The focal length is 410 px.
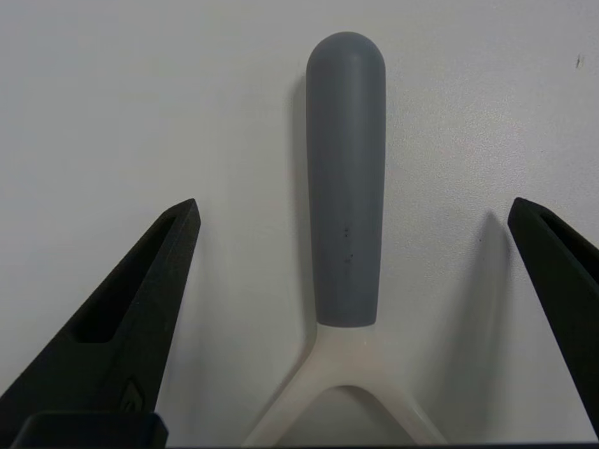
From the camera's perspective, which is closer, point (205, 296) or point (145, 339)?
point (145, 339)

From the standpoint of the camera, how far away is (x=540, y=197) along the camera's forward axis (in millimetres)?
130

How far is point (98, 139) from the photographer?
143mm

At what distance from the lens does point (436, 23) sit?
5.40 inches

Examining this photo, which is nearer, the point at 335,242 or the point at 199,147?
the point at 335,242

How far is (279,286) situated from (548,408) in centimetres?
9.5

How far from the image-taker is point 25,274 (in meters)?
0.142

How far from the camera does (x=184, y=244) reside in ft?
0.362

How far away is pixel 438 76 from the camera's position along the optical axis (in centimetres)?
13.6

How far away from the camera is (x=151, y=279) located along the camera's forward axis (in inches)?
3.53

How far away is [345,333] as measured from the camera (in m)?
0.116

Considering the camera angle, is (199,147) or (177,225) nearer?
(177,225)

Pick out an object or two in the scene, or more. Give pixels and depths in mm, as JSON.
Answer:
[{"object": "peeler", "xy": [345, 186], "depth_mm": 114}]

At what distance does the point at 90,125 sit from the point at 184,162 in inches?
1.37

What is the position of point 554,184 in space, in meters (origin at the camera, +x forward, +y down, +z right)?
(0.130, -0.013, 0.084)

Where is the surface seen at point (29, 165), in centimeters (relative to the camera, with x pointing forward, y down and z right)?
(14.4, -2.0, -9.0)

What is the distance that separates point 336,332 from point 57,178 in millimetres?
106

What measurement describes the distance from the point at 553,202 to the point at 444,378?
6.8 centimetres
